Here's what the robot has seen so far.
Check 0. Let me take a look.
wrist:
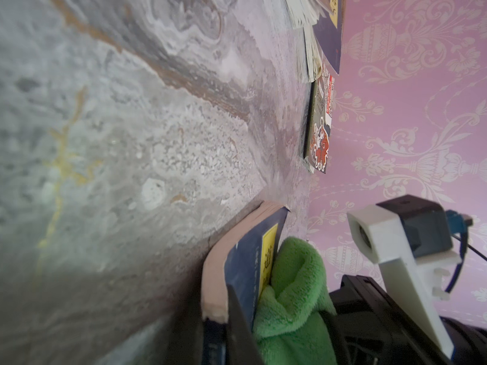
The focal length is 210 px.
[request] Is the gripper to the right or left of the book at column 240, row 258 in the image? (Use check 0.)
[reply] left
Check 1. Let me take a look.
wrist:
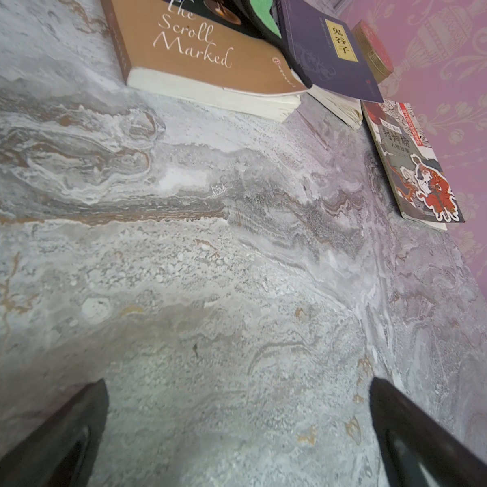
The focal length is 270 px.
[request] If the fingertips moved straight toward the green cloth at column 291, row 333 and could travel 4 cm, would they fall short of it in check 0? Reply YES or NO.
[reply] YES
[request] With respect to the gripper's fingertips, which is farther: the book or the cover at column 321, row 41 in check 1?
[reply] the cover
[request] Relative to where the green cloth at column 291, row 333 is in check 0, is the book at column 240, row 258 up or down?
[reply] up
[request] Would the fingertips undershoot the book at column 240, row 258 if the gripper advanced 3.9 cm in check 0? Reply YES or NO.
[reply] NO
